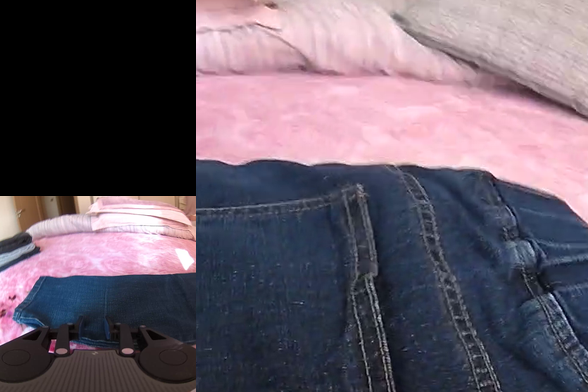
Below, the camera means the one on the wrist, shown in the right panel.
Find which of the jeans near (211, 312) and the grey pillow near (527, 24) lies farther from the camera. The grey pillow.
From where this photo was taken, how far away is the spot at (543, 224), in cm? 24.2 centimetres.
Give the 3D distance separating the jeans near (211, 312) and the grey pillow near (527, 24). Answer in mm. 804 millimetres.
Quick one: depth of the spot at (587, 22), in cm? 85.6 centimetres.
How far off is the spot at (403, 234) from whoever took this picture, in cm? 21.9 centimetres.
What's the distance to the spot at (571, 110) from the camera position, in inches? 35.4 inches.
